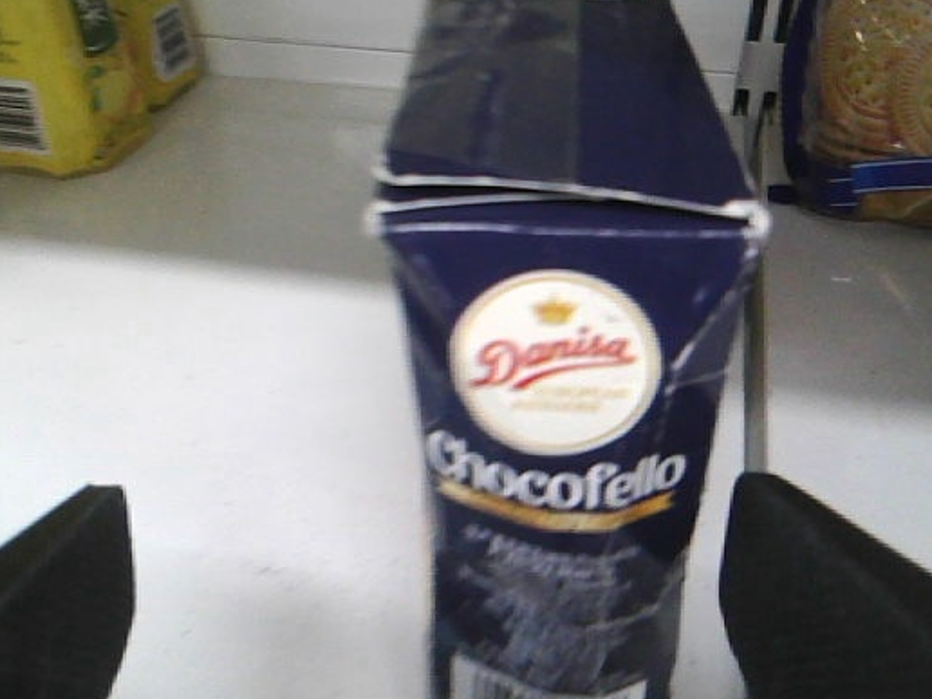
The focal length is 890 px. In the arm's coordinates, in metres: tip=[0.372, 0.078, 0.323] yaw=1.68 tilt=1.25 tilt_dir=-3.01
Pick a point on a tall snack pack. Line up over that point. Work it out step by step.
Tall snack pack: at (568, 215)
Where the gripper would land: (438, 680)
Gap right in the picture ≈ 0.018 m
Gap up in the picture ≈ 0.007 m
Picture right, in the arm's axes = (cos(yaw), sin(yaw)) = (cos(1.68), sin(1.68)) = (-0.109, 0.994)
Picture up, in the arm's axes = (-sin(yaw), cos(yaw)) = (-0.994, -0.109)
Move = gap right × picture right + gap up × picture up = 0.018 × (-0.109, 0.994) + 0.007 × (-0.994, -0.109) = (-0.009, 0.017) m
Goal = tip + move = (0.372, 0.078) + (-0.009, 0.017) = (0.363, 0.095) m
Length of the move = √((-0.009)² + 0.017²) = 0.019 m
Lined up before moving (within 0.02 m)? 0.019 < 0.02, so yes
